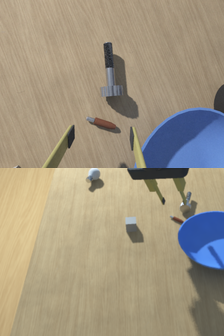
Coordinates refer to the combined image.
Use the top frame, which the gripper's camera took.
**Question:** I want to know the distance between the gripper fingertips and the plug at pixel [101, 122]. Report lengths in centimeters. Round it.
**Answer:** Close to 5 cm.

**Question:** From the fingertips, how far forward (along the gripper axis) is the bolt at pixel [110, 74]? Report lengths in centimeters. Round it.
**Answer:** 5 cm ahead.

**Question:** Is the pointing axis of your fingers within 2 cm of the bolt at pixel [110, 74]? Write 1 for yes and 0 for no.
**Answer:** 0

